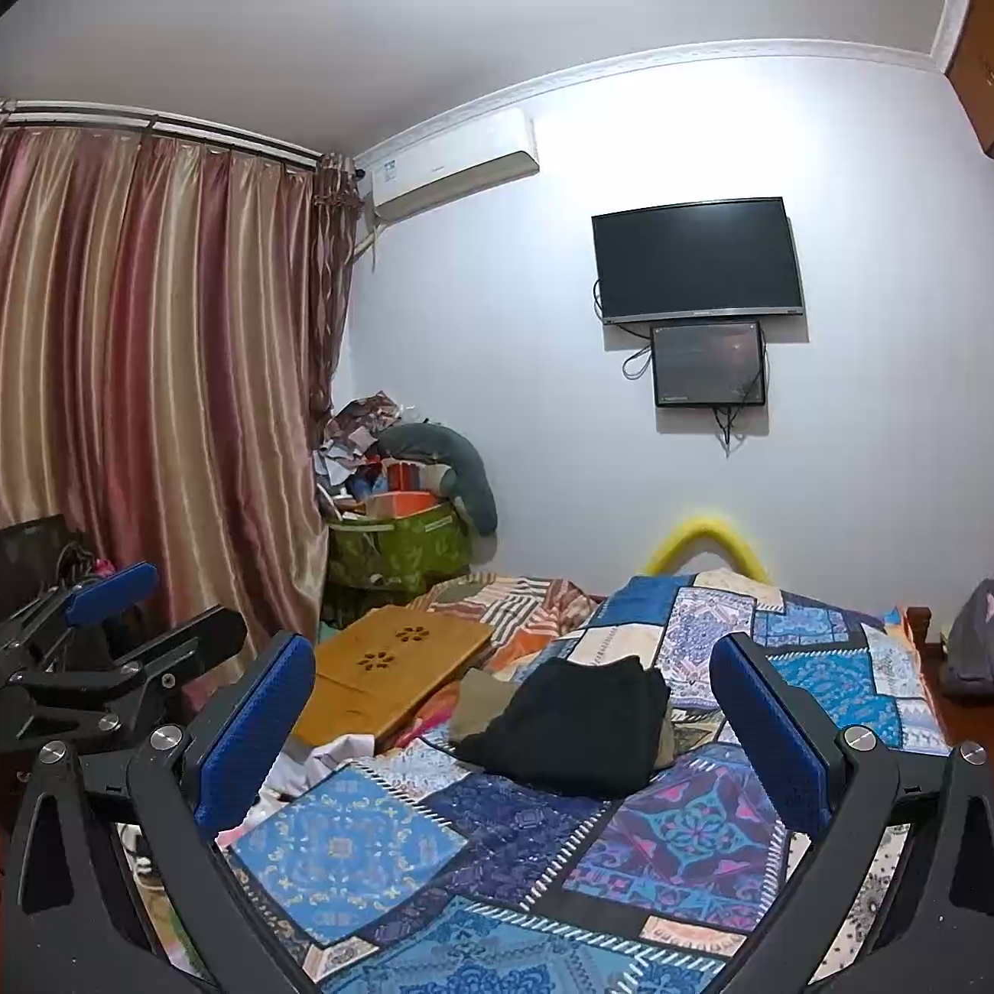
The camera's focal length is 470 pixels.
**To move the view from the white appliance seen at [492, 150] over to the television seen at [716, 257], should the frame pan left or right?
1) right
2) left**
1) right

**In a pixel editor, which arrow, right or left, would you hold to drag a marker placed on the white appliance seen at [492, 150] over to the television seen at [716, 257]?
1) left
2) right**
2) right

